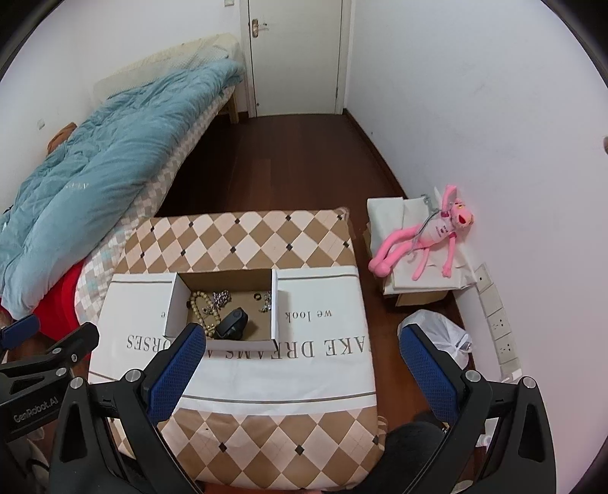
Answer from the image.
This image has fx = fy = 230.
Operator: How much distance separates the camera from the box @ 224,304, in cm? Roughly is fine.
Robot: 41 cm
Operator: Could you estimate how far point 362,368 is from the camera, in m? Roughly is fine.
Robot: 0.35 m
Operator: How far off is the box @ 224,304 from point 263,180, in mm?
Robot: 1090 mm
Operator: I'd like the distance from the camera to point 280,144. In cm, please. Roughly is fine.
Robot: 160 cm
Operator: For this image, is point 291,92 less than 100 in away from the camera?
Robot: Yep
